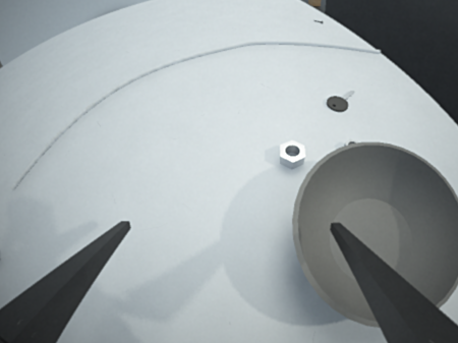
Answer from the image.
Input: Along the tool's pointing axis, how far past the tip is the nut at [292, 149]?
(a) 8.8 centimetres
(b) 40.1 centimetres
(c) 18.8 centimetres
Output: a
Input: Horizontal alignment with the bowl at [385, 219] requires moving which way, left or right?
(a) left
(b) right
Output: b
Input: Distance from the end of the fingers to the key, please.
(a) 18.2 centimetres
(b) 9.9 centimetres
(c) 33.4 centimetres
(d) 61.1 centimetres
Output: a
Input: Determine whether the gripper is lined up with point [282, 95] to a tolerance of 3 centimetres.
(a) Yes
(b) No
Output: b
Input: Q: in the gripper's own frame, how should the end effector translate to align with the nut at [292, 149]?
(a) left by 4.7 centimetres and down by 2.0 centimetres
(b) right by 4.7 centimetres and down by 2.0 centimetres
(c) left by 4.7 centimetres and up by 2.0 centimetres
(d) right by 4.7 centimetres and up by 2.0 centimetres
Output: d
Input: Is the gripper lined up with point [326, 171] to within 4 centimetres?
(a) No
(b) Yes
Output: a
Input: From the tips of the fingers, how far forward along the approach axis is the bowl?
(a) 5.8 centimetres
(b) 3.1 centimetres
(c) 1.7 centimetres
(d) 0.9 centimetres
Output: b
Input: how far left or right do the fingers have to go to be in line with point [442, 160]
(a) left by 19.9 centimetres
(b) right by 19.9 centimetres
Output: b
